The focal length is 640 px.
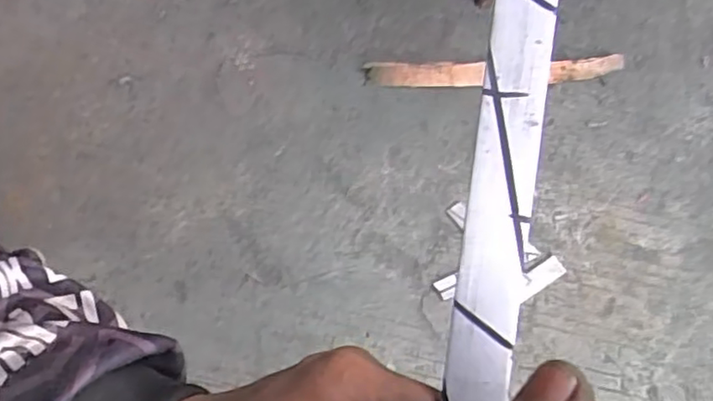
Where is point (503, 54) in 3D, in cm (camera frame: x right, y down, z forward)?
(4.7, -4.6, 20.4)

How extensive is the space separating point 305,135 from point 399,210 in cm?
15.9

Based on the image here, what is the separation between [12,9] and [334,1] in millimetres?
469

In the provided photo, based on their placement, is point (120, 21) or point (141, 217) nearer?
point (141, 217)

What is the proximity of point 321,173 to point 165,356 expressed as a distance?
1.859 ft

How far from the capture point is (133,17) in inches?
36.97

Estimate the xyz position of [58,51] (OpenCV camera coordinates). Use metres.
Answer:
(-0.421, -0.210, 0.908)

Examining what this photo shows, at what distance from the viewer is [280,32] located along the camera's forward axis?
0.912 meters

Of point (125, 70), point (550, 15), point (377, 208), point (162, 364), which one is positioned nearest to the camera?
point (550, 15)

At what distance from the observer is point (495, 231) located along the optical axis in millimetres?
201

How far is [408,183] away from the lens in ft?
2.653

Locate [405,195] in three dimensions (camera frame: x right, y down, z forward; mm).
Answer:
(61, -6, 804)

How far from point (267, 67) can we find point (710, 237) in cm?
60.1

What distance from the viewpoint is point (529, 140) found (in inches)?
7.97

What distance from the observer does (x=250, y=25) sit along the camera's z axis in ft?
3.033

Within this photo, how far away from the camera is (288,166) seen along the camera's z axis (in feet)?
2.690

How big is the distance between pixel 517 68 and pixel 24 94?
0.863 metres

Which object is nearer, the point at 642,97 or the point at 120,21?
the point at 642,97

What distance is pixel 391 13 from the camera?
0.915m

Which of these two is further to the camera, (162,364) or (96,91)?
(96,91)

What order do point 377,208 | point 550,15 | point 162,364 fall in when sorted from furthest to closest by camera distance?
point 377,208 > point 162,364 > point 550,15

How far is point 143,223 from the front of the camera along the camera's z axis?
2.669ft

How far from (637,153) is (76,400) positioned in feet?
2.468
